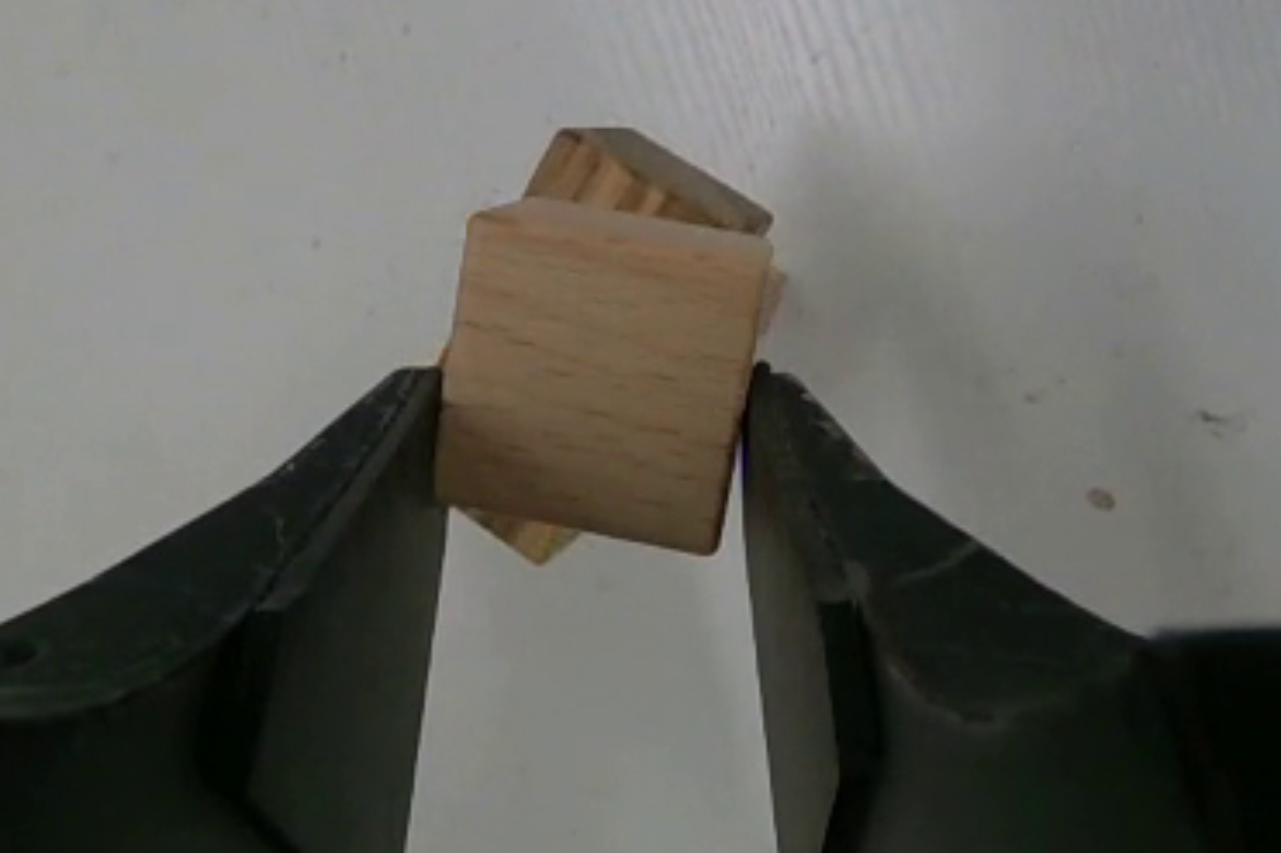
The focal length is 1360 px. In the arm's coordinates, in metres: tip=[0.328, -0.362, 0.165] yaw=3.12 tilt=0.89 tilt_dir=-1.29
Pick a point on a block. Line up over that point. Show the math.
Block: pixel (599, 367)
Where the gripper would land: (588, 404)
Error right in the picture ~ 0.008 m
Error up in the picture ~ 0.006 m
Picture right, in the arm's axes = (cos(yaw), sin(yaw)) = (cos(3.12), sin(3.12)) = (-1.000, 0.022)
Picture up, in the arm's axes = (-sin(yaw), cos(yaw)) = (-0.022, -1.000)
Move = error right * picture right + error up * picture up = 0.008 * (-1.000, 0.022) + 0.006 * (-0.022, -1.000) = (-0.008, -0.006) m
Target = tip + move = (0.328, -0.362) + (-0.008, -0.006) = (0.320, -0.368) m
Distance to move = sqrt((-0.008)**2 + (-0.006)**2) = 0.010 m
Already lined up (within 0.02 m)? 0.010 < 0.02, so yes
